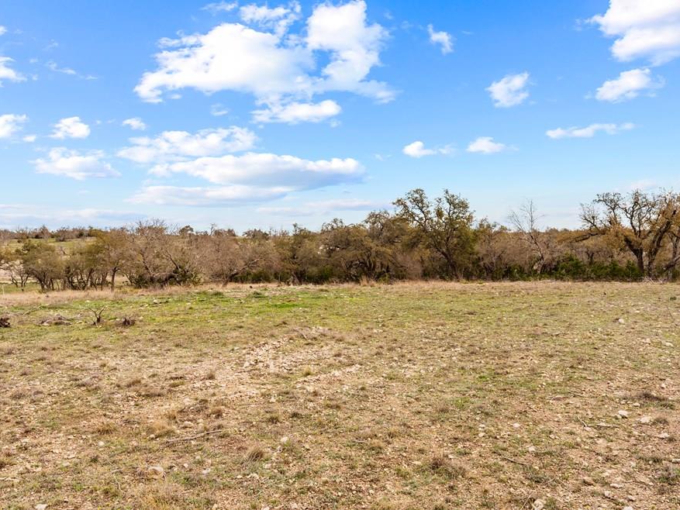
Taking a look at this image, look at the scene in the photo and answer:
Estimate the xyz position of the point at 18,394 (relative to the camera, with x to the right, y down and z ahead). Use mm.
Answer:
(-5560, 2410, 7325)

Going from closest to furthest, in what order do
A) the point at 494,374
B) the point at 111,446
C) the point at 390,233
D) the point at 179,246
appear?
1. the point at 111,446
2. the point at 494,374
3. the point at 179,246
4. the point at 390,233

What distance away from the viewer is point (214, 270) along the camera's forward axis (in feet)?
129

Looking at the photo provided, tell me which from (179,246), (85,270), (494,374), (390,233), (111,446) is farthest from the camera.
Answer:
(85,270)

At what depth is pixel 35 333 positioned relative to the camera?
1250 cm

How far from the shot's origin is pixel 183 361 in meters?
9.54

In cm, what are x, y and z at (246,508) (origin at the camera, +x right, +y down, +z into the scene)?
(-92, 251, 416)

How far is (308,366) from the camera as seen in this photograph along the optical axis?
8947 mm

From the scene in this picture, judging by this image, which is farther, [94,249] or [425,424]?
[94,249]

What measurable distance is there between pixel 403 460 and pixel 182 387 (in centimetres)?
460

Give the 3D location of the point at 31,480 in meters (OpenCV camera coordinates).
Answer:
(-3.41, 2.50, 4.68)

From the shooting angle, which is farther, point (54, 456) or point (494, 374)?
point (494, 374)

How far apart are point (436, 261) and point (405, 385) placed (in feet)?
114

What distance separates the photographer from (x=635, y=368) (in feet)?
26.5

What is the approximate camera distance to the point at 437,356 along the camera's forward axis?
31.3 feet

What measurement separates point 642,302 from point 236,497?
1752 centimetres

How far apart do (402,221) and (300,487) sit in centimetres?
3512

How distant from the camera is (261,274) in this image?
149 feet

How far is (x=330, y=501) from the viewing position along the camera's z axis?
4266 mm

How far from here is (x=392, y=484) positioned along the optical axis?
179 inches

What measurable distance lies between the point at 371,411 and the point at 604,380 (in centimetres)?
437

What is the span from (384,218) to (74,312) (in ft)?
101

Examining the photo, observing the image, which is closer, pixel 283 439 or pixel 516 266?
pixel 283 439
